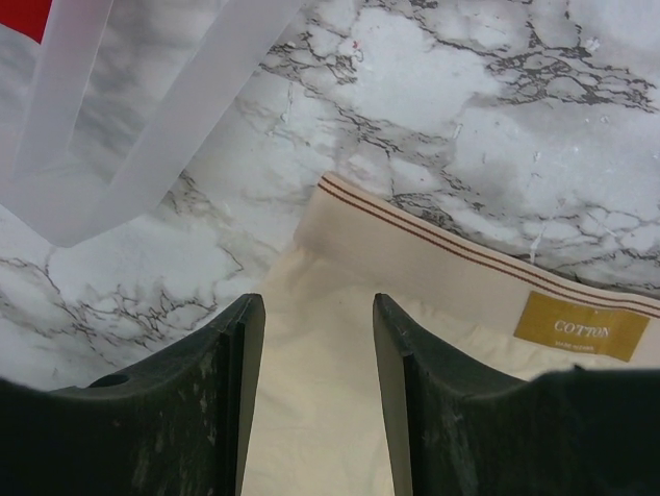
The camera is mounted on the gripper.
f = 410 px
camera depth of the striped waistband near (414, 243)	19.0 cm
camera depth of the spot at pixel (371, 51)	17.0 cm
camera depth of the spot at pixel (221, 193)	19.6 cm
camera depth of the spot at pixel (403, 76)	17.1 cm
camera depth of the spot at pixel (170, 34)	17.7 cm
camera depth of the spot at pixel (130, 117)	18.9 cm
